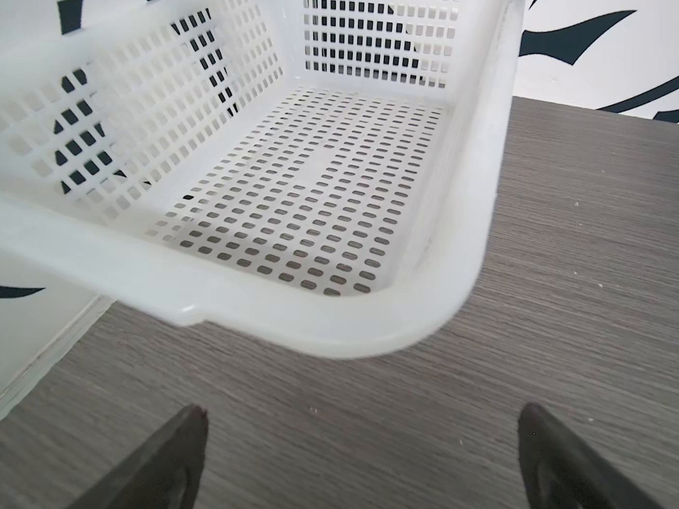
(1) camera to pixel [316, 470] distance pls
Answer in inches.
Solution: It's about 5.8 inches away.
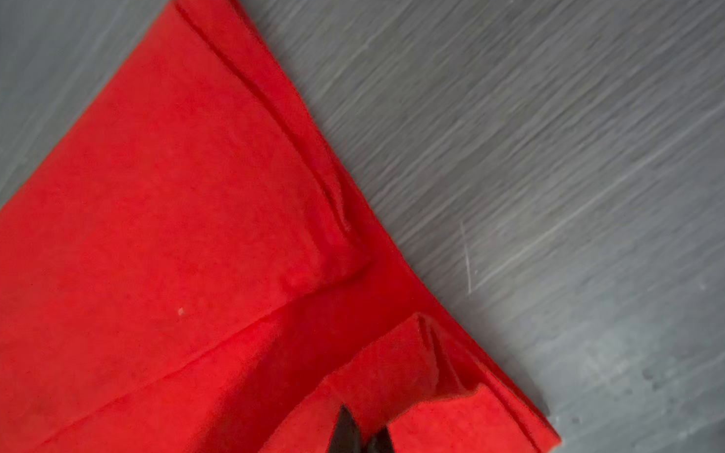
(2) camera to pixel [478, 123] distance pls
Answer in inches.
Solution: It's about 4.9 inches away.
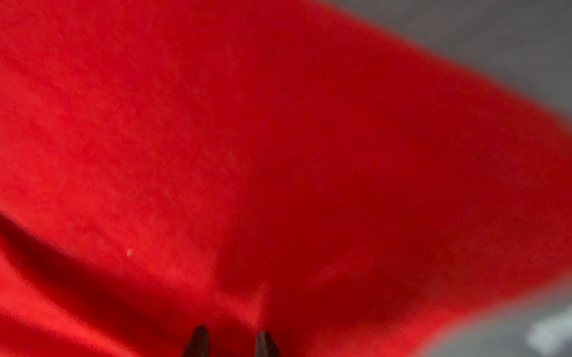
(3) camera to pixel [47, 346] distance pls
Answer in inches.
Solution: It's about 4.7 inches away.
